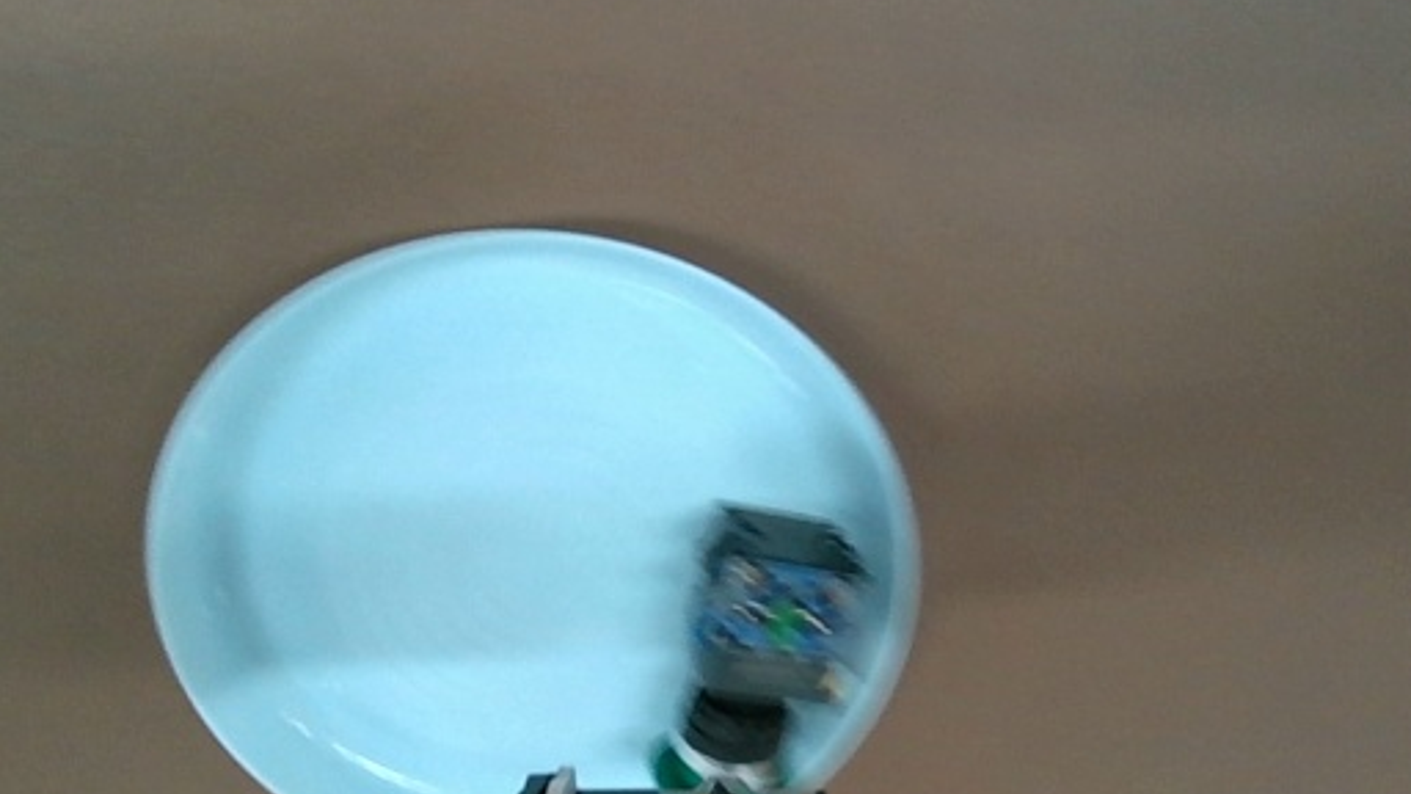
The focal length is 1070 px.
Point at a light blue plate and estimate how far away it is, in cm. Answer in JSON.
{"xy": [442, 483], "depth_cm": 26.4}
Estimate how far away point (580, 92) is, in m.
0.229
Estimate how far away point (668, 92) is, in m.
0.229
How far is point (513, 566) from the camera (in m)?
0.275
